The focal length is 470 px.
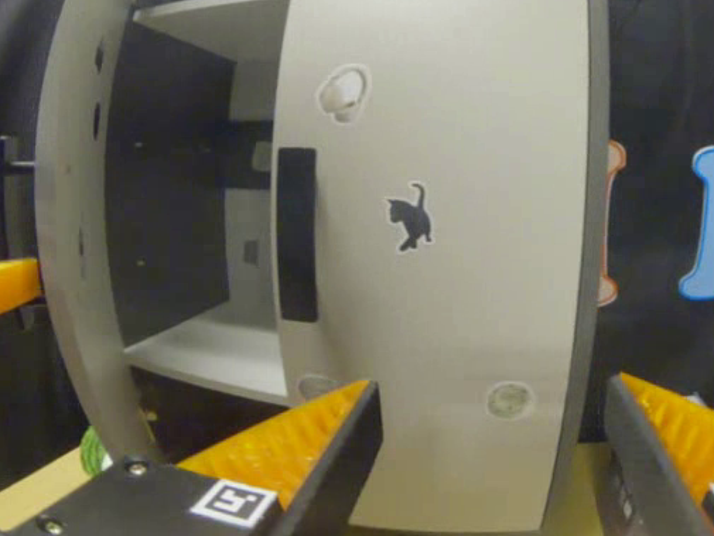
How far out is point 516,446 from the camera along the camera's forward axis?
0.349 m

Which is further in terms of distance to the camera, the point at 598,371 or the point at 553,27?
the point at 598,371

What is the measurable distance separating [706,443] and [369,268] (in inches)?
10.85

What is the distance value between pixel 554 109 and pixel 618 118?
356 millimetres

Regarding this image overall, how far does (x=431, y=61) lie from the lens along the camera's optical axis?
0.963 feet

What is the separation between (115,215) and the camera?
48.5 cm

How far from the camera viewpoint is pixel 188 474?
0.095 m

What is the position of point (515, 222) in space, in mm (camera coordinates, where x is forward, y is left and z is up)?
(302, -110, 35)

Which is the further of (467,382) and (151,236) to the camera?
(151,236)

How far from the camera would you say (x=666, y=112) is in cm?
49.9

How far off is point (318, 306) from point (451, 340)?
0.352 feet

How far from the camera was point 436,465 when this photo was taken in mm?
376

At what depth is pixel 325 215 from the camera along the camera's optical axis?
1.128ft

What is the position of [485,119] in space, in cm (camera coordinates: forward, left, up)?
(29.1, -8.7, 11.7)

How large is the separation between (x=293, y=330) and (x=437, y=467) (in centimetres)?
18.7

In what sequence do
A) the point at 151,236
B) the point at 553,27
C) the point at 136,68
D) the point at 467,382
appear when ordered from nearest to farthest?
the point at 553,27 → the point at 467,382 → the point at 136,68 → the point at 151,236

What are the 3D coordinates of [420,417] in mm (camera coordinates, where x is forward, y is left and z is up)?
(365, -46, -144)

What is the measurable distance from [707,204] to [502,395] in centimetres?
48.1

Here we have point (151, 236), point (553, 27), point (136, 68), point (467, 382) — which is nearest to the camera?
point (553, 27)

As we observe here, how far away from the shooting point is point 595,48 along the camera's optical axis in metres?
0.253

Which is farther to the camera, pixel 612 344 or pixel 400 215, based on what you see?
pixel 612 344

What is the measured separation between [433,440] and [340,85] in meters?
0.336

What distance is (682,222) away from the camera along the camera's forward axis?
1.764ft
